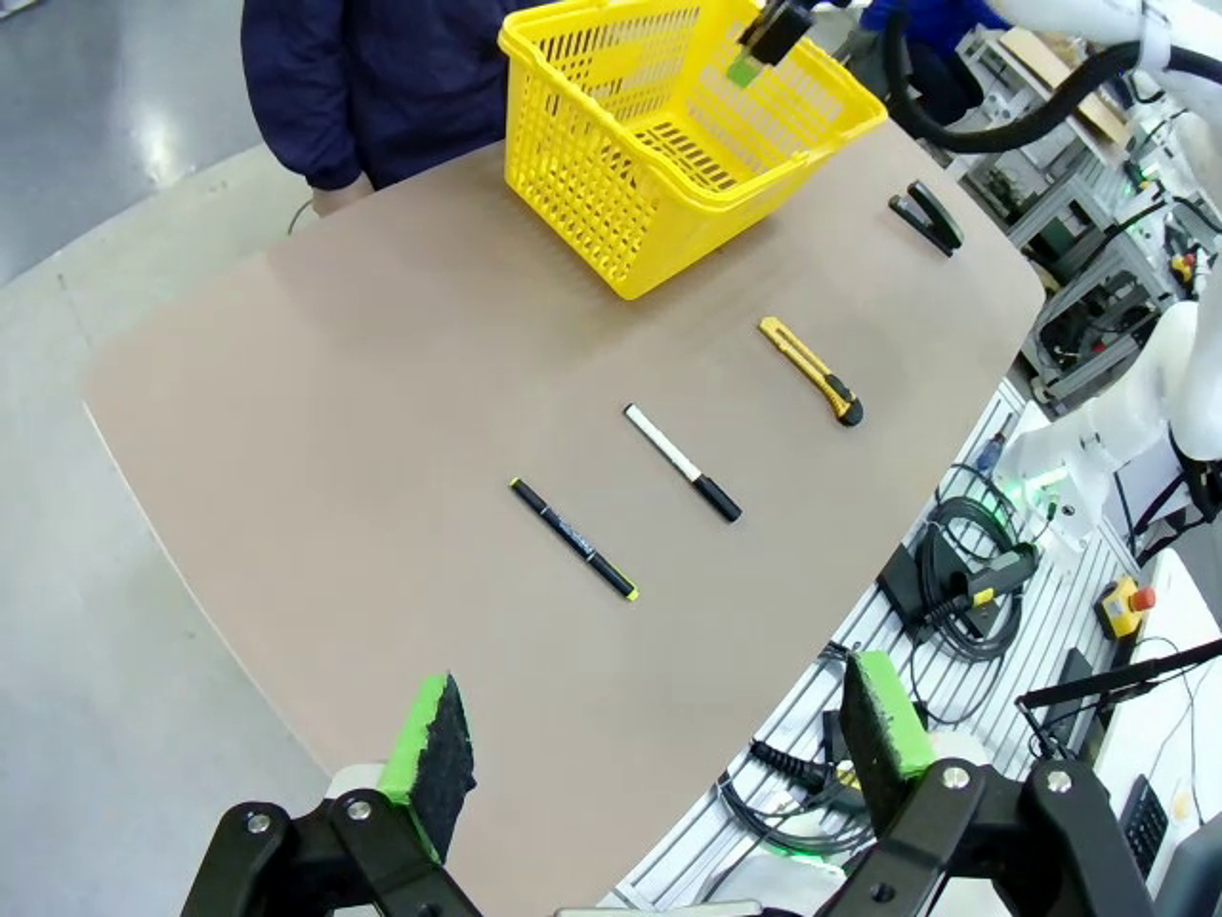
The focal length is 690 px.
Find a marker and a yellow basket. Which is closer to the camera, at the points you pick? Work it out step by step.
Marker: pixel (697, 478), depth ≈ 59.7 cm
Yellow basket: pixel (638, 151), depth ≈ 47.5 cm
Compare the depths: 47.5 < 59.7
Closer to the camera: yellow basket
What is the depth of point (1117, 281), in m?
2.065
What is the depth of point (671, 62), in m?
0.707
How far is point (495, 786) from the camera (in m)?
0.453
